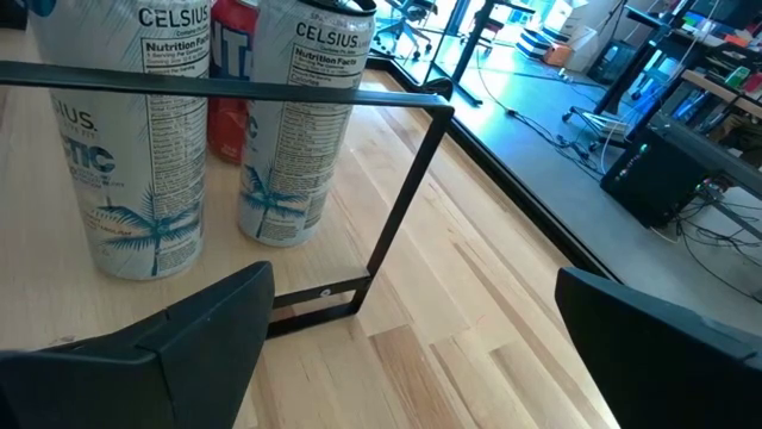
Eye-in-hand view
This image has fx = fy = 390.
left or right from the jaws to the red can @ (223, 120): left
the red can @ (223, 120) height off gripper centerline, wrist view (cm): 1.8 up
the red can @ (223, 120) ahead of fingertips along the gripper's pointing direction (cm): 20.8
